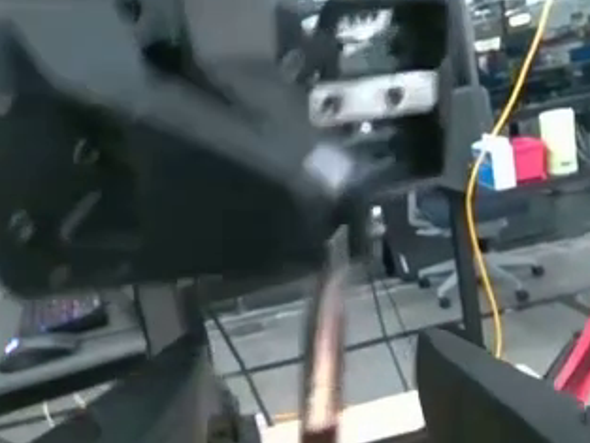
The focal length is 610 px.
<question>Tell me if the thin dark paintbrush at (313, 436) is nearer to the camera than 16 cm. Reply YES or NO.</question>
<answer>YES</answer>
